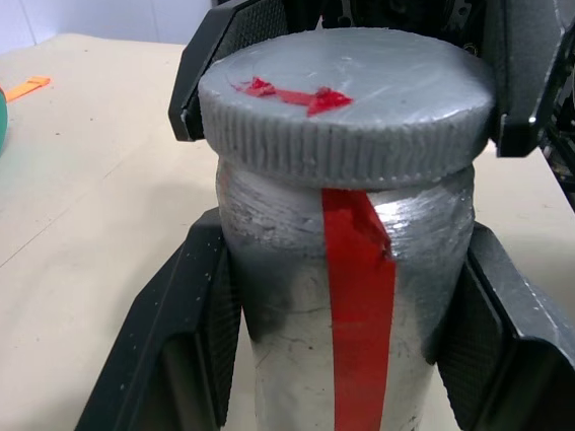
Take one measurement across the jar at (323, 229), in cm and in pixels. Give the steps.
Physical span ~ 4.2 cm
Edge pixels: (223, 229), (472, 229)
Span in pixels = 472 - 223 = 249 px
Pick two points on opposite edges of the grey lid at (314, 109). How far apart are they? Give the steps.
Physical span ~ 4.4 cm
Edge pixels: (202, 109), (491, 109)
Span in pixels = 491 - 202 = 289 px
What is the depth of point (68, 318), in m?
0.221
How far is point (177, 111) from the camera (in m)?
0.072
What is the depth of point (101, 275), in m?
0.249
